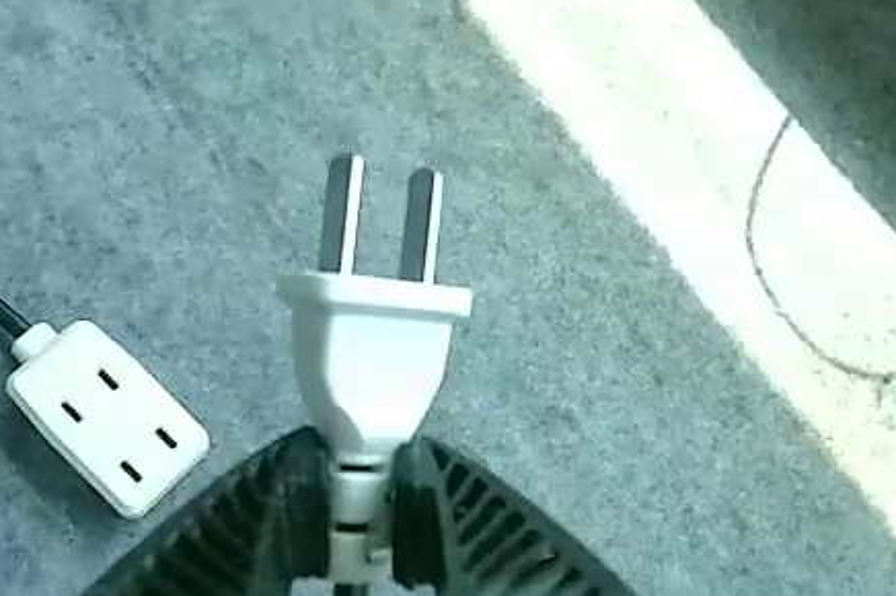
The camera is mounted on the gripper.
<question>Where along the depth axis is the white outlet socket at (107, 418), counting from the camera? Report lengths in inches. A rough figure will do.</question>
<answer>9 inches</answer>
<question>So how far is the white outlet socket at (107, 418) from the white two-prong plug at (375, 327)? Report lengths in inches. A rough figure will do.</question>
<answer>5 inches</answer>
<question>What length does the white outlet socket at (107, 418) have? Report lengths in inches. A rough figure will do.</question>
<answer>2 inches</answer>
